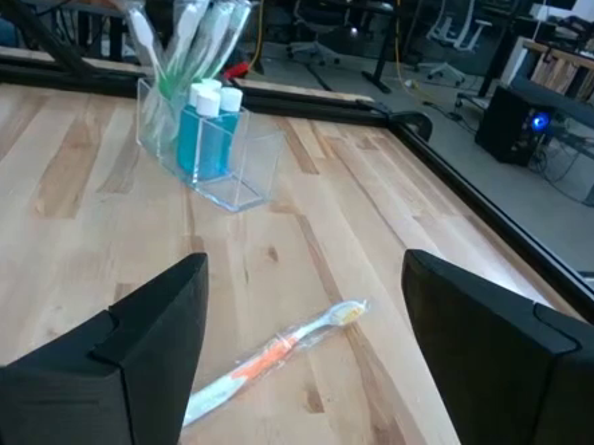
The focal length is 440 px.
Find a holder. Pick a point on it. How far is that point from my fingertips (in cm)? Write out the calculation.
Where the fingertips would meet: at (314, 275), depth ≈ 10.9 cm
Holder: at (219, 152), depth ≈ 46.6 cm
Ahead = object depth - fingertip depth = 46.6 - 10.9 = 35.7 cm
Right of the fingertips ≈ -6.7 cm
Down from the fingertips ≈ -7.0 cm
Total distance = √(ahead² + right² + down²) = √(35.7² + (-6.7)² + (-7.0)²) = 37.0 cm
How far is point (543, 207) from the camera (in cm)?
266.8
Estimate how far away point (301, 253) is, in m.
0.40
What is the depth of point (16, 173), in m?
0.42
